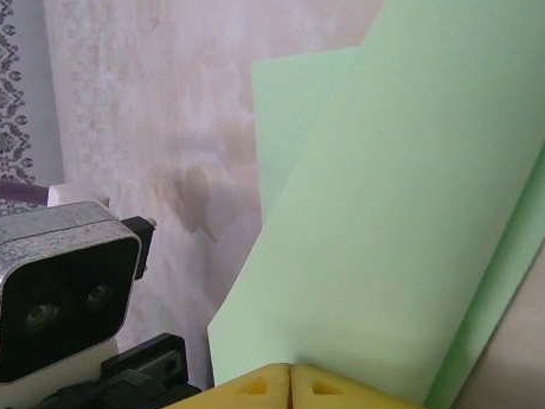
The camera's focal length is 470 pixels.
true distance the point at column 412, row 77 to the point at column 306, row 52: 4.5 cm
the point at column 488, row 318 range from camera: 6.8 cm
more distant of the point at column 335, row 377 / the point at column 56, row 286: the point at column 56, row 286
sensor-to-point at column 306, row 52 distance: 10.2 cm
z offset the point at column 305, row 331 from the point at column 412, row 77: 2.3 cm
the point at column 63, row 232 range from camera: 12.9 cm
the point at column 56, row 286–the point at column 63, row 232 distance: 1.4 cm
